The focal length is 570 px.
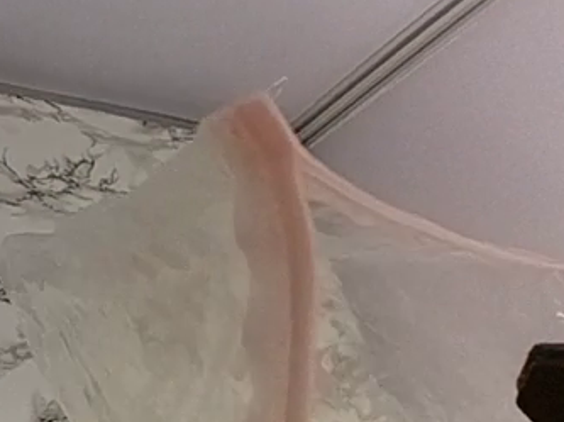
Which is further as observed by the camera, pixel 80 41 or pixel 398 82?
pixel 398 82

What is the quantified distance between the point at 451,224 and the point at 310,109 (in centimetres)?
24.8

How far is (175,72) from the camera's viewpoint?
0.60 metres

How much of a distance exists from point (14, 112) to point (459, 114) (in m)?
0.50

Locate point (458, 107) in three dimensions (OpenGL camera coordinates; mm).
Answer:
(217, 127, -675)

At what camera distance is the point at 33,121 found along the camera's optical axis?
486 mm

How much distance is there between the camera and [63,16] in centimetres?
46.7

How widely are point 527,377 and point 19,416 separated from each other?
324mm

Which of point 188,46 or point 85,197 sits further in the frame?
point 188,46

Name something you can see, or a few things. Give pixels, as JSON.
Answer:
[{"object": "zipper", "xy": [278, 310]}]

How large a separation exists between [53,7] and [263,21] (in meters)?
0.23

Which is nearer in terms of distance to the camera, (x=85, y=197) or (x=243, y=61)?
(x=85, y=197)

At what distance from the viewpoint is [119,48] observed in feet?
1.75

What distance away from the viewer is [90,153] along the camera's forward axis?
51.9 centimetres

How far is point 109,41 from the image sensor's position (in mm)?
521

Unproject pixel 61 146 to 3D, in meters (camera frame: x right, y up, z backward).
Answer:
(-0.201, 0.060, -0.496)

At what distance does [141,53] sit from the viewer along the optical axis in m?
0.55

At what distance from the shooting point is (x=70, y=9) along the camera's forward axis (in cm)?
46.5
